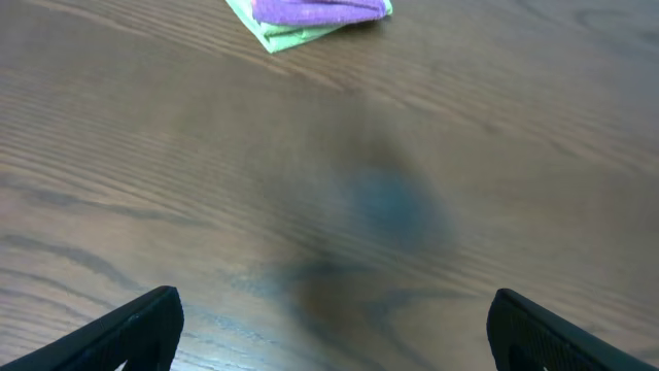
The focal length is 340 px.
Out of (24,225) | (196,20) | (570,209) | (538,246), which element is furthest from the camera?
(196,20)

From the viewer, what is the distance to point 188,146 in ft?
1.035

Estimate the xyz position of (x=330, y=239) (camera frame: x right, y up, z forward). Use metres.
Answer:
(-0.002, -0.047, 0.297)

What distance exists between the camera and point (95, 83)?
0.330m

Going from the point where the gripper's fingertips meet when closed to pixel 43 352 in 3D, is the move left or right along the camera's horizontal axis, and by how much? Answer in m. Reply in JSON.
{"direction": "left", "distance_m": 0.050}

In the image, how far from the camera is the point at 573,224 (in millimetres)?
334

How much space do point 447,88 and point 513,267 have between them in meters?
0.206

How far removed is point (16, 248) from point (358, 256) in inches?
10.84

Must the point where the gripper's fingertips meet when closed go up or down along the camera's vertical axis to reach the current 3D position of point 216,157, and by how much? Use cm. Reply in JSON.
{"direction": "up", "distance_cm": 6.1}

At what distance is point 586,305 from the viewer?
302 mm

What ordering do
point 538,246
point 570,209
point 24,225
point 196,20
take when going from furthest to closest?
1. point 196,20
2. point 570,209
3. point 538,246
4. point 24,225

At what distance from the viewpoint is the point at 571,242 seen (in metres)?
0.326

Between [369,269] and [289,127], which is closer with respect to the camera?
[369,269]

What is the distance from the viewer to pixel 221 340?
255 millimetres

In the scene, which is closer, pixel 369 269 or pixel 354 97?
pixel 369 269

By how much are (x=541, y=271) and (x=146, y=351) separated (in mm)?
334

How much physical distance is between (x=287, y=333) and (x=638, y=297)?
0.327 metres

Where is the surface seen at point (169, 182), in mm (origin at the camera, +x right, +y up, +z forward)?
(-146, 3, 299)

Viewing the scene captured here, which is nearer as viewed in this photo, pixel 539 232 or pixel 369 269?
pixel 369 269

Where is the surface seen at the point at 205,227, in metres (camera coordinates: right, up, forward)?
(-0.109, -0.035, 0.287)

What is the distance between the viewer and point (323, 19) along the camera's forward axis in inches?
13.41

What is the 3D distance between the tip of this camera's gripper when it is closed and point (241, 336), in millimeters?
195

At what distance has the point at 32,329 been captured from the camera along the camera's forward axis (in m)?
0.243

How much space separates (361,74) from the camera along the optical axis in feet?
1.237

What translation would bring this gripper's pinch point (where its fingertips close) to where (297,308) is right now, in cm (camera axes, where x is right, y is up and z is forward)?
(-2.7, -6.6, 17.6)

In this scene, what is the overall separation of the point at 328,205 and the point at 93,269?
199mm

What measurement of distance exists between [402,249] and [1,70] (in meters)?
0.421
